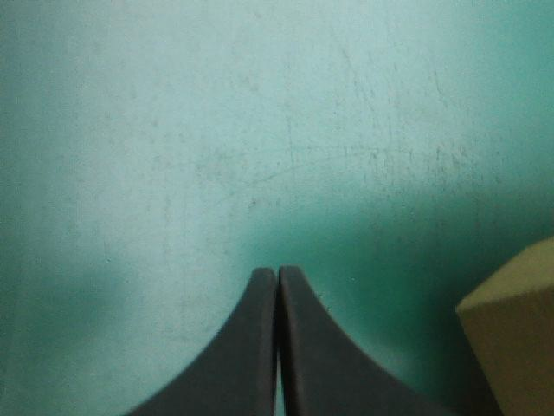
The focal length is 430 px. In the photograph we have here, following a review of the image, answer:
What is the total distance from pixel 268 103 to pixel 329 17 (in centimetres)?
9.7

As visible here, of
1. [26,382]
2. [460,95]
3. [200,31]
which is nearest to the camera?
[26,382]

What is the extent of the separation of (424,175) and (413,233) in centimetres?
5.3

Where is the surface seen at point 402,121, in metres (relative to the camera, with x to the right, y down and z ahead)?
(0.109, -0.055, 0.363)

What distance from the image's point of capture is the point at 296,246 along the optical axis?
29.6cm

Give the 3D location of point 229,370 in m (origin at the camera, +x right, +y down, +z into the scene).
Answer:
(-0.007, 0.030, 0.071)

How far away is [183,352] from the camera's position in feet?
0.820

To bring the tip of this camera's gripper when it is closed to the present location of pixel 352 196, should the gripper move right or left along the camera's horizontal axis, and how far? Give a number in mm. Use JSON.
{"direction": "right", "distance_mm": 59}

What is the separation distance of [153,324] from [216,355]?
18.5cm

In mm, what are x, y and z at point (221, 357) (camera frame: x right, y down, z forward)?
(-9, 30, 75)

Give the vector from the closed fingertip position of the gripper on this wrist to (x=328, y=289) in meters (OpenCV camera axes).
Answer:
(0.037, 0.041, 0.184)

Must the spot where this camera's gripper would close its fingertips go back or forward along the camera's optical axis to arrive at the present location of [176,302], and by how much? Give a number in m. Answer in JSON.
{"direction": "forward", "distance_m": 0.132}

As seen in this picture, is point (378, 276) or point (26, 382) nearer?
point (26, 382)

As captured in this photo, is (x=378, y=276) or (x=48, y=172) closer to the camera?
(x=48, y=172)

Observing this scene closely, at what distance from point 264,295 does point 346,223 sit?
229mm

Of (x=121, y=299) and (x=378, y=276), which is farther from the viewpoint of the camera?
(x=378, y=276)

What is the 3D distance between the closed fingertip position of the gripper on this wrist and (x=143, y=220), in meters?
0.151

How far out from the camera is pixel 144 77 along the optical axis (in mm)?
261

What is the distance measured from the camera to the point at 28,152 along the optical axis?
0.225 meters

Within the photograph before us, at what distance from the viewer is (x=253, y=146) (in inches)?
11.47

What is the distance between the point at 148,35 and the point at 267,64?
0.084 m

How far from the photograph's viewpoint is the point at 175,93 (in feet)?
0.885

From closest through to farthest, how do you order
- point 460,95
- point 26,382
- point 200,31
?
point 26,382 < point 200,31 < point 460,95

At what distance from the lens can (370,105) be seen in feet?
1.145

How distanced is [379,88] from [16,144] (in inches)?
10.38

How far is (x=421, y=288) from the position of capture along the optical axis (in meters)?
0.345

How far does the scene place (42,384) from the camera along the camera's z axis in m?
0.215
